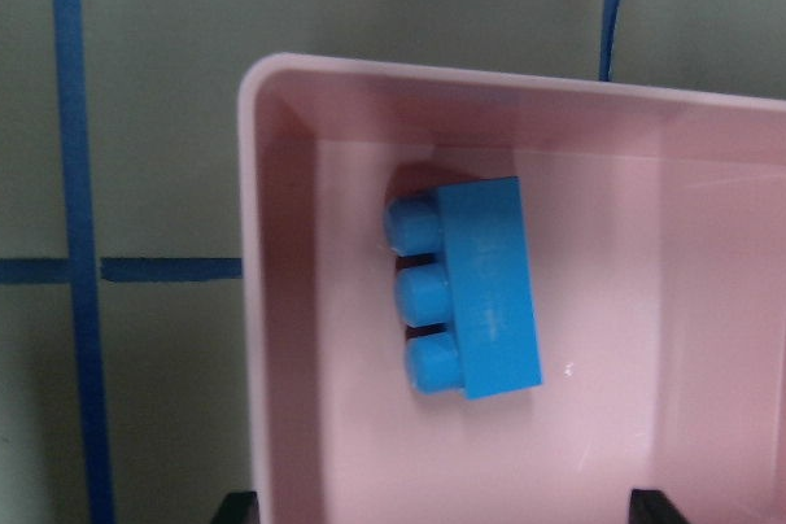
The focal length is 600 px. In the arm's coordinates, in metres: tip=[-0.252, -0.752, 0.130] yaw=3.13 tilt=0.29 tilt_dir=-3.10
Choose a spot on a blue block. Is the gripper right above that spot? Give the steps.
Blue block: at (472, 288)
Going straight down, the gripper lands at: (351, 380)
Error right in the image ~ 0.048 m
Error up in the image ~ 0.044 m
Image right, in the arm's axes = (cos(yaw), sin(yaw)) = (cos(3.13), sin(3.13)) = (-1.000, 0.012)
Image up, in the arm's axes = (-sin(yaw), cos(yaw)) = (-0.012, -1.000)
Move = error right * image right + error up * image up = 0.048 * (-1.000, 0.012) + 0.044 * (-0.012, -1.000) = (-0.049, -0.043) m
Target = tip + move = (-0.252, -0.752) + (-0.049, -0.043) = (-0.301, -0.795) m
Distance to move = sqrt((-0.049)**2 + (-0.043)**2) = 0.065 m
Lined up (within 0.02 m)? 0.065 >= 0.02, so no
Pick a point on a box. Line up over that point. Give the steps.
Box: at (669, 197)
Going straight down, the gripper lands at: (351, 380)
Error right in the image ~ 0.175 m
Error up in the image ~ 0.083 m
Image right, in the arm's axes = (cos(yaw), sin(yaw)) = (cos(3.13), sin(3.13)) = (-1.000, 0.012)
Image up, in the arm's axes = (-sin(yaw), cos(yaw)) = (-0.012, -1.000)
Move = error right * image right + error up * image up = 0.175 * (-1.000, 0.012) + 0.083 * (-0.012, -1.000) = (-0.176, -0.081) m
Target = tip + move = (-0.252, -0.752) + (-0.176, -0.081) = (-0.428, -0.833) m
Distance to move = sqrt((-0.176)**2 + (-0.081)**2) = 0.194 m
Already lined up (within 0.02 m)? 0.194 >= 0.02, so no
